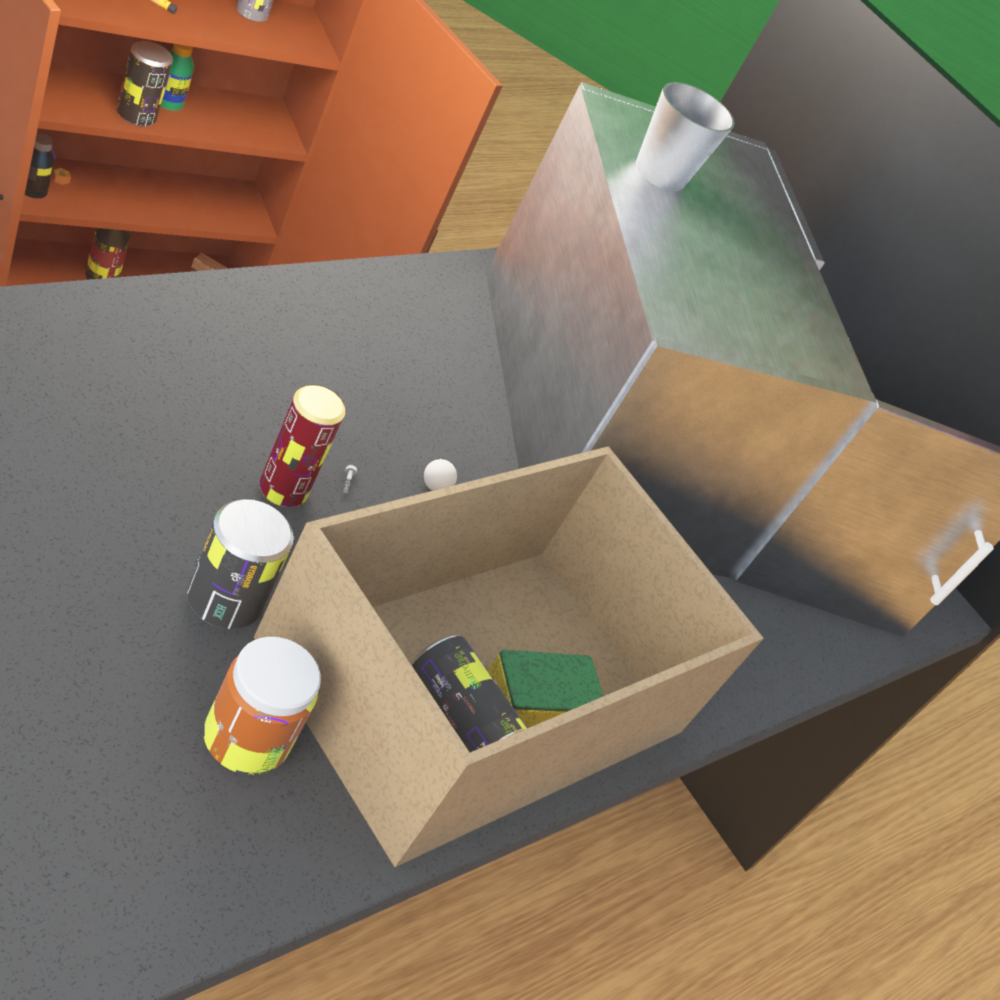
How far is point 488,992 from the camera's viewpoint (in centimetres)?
187.1

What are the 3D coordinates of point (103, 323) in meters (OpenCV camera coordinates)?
(-0.437, -0.194, 1.497)

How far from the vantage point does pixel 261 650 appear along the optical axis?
115.0cm

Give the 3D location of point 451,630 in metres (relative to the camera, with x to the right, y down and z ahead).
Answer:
(-0.050, 0.134, 1.395)

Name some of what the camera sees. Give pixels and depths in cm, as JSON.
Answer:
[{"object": "jar", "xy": [262, 705], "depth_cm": 112.0}]

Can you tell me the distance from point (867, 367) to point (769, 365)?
0.500 metres

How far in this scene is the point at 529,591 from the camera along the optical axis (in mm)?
1478

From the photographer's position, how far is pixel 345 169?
90.83 inches

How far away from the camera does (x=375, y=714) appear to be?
1.161m

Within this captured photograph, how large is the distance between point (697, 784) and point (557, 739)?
3.727 ft

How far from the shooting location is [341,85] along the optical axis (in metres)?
2.266

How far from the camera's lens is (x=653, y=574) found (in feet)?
4.598

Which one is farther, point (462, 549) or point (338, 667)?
point (462, 549)

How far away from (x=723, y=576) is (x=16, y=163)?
1.087m

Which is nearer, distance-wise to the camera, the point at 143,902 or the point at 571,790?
the point at 143,902

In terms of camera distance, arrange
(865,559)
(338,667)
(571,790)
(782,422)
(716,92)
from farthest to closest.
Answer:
(716,92), (865,559), (782,422), (571,790), (338,667)

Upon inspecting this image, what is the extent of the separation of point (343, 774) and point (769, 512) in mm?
603

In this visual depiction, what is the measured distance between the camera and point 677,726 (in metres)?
1.400
